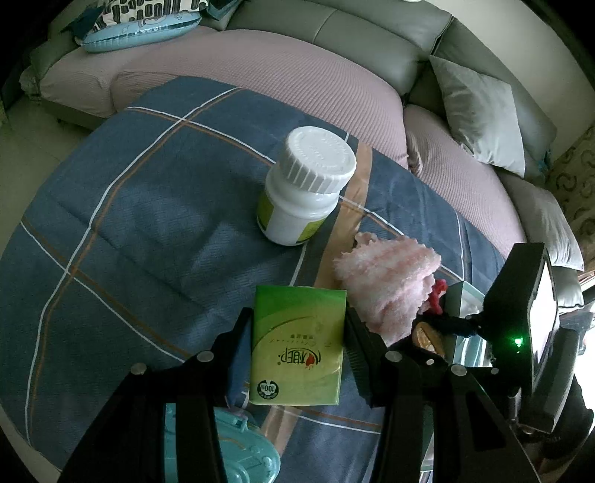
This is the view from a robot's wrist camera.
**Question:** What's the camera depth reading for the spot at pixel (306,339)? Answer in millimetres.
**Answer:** The depth is 103 mm.

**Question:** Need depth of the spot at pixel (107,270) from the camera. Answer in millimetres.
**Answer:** The camera is 142 mm from the spot at pixel (107,270).

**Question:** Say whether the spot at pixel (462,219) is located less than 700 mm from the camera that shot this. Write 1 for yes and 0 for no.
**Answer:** 1

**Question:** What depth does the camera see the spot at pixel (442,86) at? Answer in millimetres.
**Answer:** Depth: 484 mm.

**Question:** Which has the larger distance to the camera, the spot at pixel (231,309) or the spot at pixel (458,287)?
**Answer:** The spot at pixel (458,287), it's more distant.

